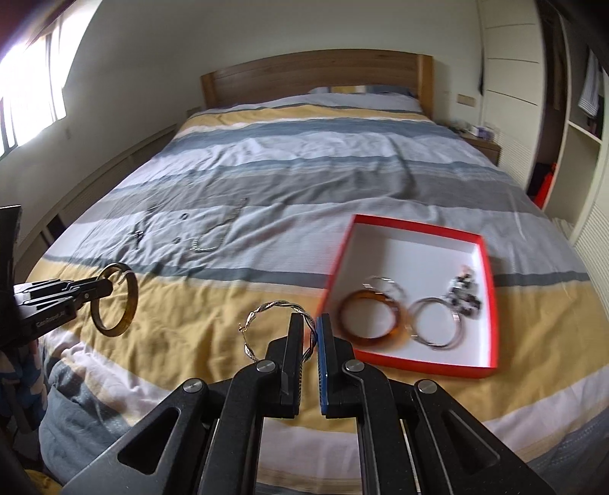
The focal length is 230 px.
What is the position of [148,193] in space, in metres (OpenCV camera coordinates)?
(-0.547, -0.224, 0.633)

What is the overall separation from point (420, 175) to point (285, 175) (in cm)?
34.0

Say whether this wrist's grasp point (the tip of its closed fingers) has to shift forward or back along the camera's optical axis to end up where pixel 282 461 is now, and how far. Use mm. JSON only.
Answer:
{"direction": "forward", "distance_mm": 19}

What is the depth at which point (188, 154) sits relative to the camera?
0.93 meters

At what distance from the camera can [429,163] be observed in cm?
56.8

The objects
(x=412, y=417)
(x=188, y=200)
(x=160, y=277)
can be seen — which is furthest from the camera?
(x=188, y=200)

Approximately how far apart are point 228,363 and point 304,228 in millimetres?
249

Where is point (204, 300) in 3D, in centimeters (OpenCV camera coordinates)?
(-15.0, 5.8, 30.5)

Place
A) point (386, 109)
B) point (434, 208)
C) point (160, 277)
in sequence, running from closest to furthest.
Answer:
point (160, 277), point (434, 208), point (386, 109)

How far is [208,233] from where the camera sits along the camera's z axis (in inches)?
16.50

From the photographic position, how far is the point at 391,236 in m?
0.35

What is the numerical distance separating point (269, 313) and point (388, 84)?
5.965ft

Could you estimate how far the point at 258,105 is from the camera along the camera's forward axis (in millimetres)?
1322

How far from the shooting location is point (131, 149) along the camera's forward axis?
1333 millimetres

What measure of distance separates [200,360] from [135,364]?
0.349 feet

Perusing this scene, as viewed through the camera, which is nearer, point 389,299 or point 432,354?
point 432,354

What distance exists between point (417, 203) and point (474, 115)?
1857mm

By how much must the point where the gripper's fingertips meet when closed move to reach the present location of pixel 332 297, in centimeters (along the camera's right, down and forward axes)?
(2.6, 0.9, 15.4)

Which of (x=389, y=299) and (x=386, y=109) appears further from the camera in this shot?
(x=386, y=109)

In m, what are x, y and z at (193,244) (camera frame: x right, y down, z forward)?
(-0.214, -0.028, 0.395)

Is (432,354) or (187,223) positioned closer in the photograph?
(432,354)

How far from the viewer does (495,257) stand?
0.956 ft

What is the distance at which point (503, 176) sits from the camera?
1.625ft

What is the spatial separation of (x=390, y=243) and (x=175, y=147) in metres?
1.35

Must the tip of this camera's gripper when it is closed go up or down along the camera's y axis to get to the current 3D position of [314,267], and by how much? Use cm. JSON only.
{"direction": "up", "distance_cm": 2.5}

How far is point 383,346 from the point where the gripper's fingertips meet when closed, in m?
0.15

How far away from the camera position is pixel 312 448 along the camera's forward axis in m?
0.16
